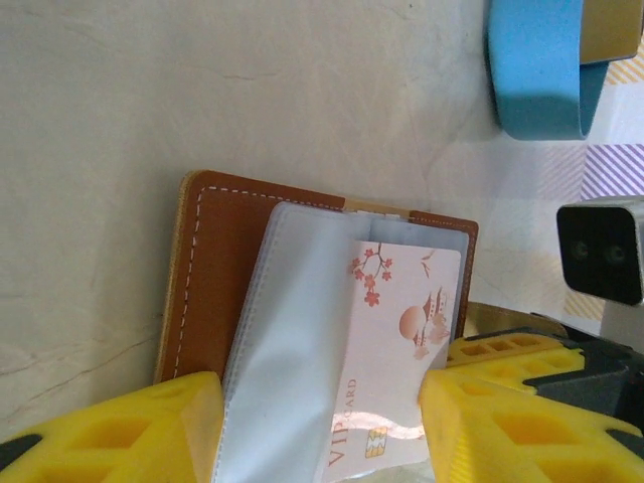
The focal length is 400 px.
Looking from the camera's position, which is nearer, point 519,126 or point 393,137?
point 393,137

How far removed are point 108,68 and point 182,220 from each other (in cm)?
3.1

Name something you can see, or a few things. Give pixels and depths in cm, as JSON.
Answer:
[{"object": "pale table", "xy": [201, 91], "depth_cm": 8.8}, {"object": "open brown leather card holder", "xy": [216, 272], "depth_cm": 8.9}, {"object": "blossom-printed VIP card", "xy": [396, 342], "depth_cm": 14.8}, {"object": "blue tray", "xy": [538, 70], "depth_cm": 19.6}]

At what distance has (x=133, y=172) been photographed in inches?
3.09

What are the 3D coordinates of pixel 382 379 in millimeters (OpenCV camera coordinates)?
(25, 50, 145)

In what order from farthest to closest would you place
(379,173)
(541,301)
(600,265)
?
(541,301) > (600,265) > (379,173)

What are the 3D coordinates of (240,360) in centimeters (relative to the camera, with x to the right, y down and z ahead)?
(-1.8, 2.9, 9.6)

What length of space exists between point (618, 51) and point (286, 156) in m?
0.27

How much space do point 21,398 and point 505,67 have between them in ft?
0.77

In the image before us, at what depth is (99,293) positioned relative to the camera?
0.08m

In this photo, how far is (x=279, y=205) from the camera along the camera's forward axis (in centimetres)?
9.8

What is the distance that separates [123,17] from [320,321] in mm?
88

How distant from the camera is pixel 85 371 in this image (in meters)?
0.08

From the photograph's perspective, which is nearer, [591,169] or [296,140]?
[296,140]

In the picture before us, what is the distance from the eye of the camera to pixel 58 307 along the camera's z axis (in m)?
0.07

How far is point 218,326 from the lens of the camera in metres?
0.09

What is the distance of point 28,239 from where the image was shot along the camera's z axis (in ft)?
0.22

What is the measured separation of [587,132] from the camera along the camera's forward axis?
232 mm
